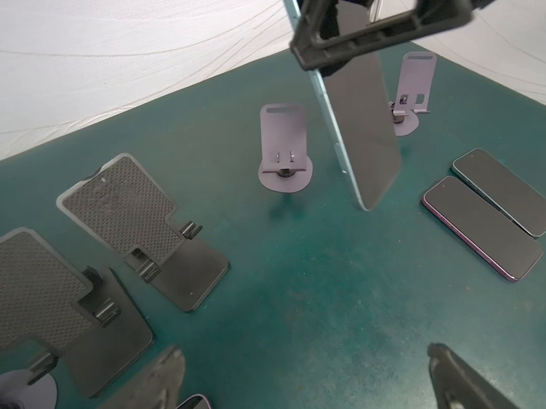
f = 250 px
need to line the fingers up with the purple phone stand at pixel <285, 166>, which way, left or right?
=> left
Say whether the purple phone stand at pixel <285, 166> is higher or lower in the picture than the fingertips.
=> higher
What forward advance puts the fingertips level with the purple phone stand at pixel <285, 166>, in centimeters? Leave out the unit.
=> 26.6
